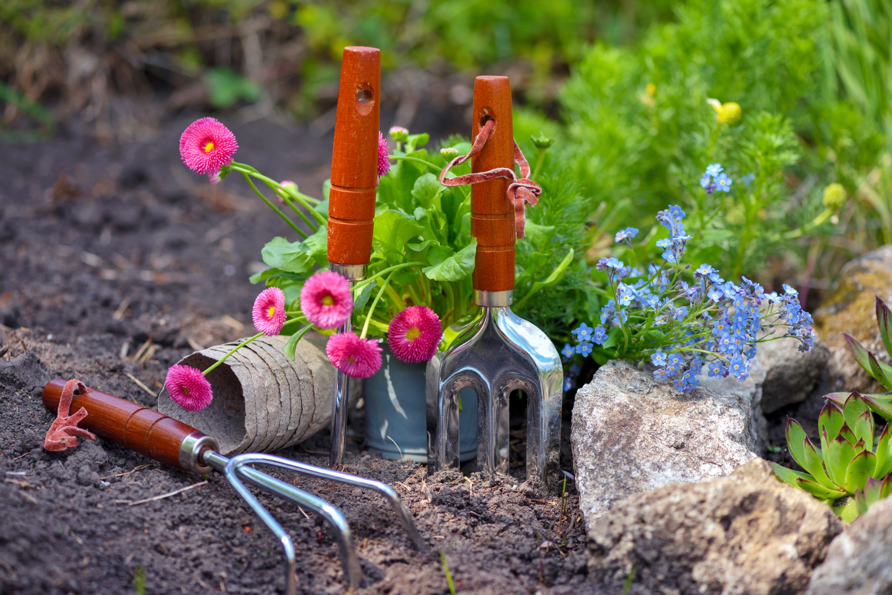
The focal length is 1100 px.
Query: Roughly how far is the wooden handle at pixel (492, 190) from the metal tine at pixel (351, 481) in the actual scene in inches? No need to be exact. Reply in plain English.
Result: My estimate is 7 inches.
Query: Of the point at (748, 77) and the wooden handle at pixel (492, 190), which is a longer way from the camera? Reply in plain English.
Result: The point at (748, 77) is further.
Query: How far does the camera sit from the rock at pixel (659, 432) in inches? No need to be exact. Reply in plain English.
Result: Estimated at 25 inches.
